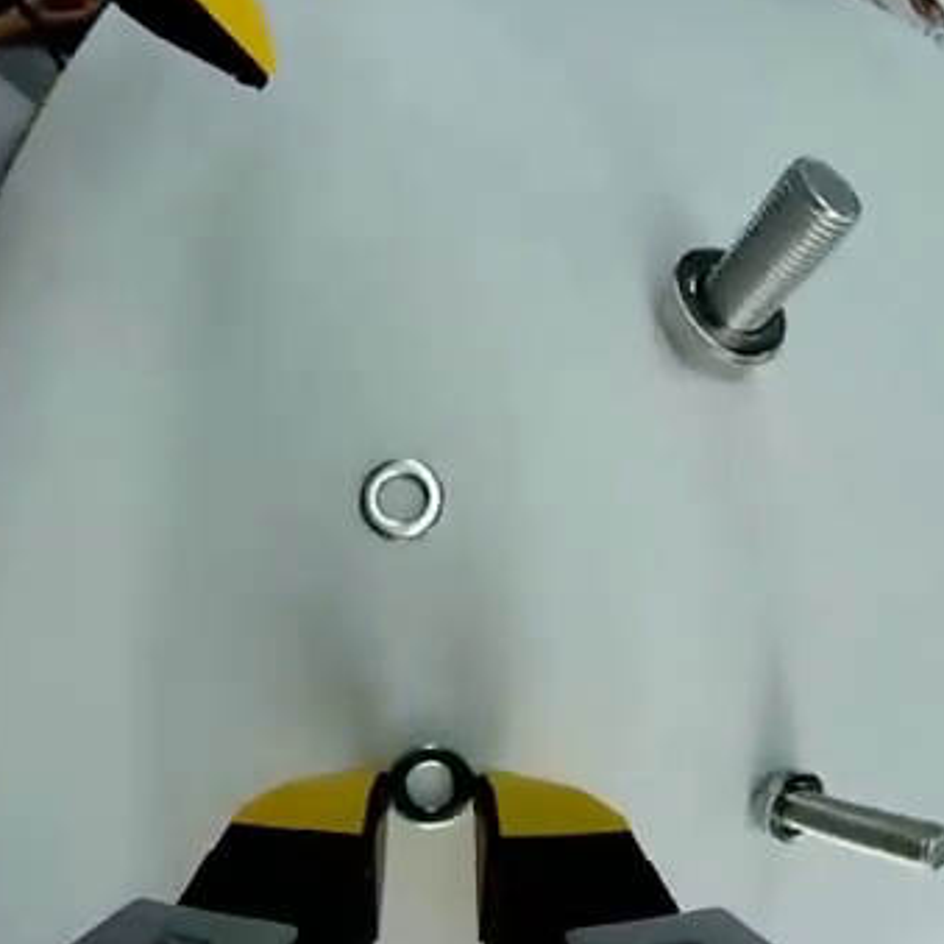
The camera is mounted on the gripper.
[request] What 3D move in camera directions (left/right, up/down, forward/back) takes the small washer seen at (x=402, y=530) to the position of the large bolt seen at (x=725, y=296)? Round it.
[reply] Right 8cm; up 6cm; back 1cm.
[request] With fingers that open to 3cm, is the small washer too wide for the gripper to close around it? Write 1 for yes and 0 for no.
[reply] 0
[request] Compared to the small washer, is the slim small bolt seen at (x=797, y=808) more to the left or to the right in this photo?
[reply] Right.
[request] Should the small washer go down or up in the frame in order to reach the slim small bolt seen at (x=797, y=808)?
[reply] Down.
